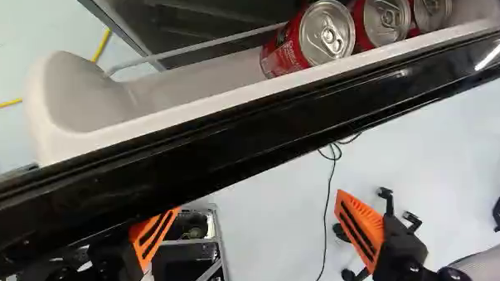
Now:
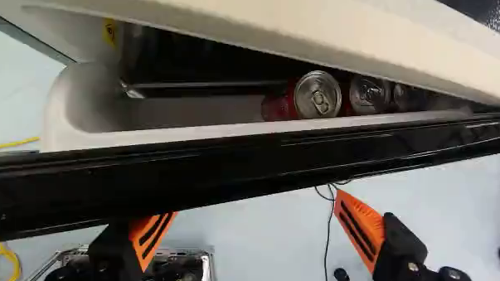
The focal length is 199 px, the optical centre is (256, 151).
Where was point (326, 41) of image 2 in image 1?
out of view
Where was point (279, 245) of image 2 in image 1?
[281, 203]
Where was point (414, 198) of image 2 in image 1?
[415, 157]
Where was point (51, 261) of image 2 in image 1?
hidden
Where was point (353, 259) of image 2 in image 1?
hidden
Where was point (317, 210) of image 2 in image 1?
[318, 169]
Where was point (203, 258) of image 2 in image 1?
[207, 214]
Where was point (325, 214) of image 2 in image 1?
[326, 173]
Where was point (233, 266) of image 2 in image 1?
[236, 222]
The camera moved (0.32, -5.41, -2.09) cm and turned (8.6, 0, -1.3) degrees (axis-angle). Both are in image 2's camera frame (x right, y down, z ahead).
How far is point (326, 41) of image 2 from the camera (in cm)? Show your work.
In image 1: out of view, so can't triangulate
Depth by eye: about 11.2 cm
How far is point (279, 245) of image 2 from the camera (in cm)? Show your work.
In image 1: (281, 203)
Lens distortion: small
Without the rotation = (281, 203) rotated by (-8.6, 0, 1.3) degrees = (281, 237)
Shift in y = 237 - 245 = -8 px, too small to triangulate
Depth by eye: about 102.7 cm
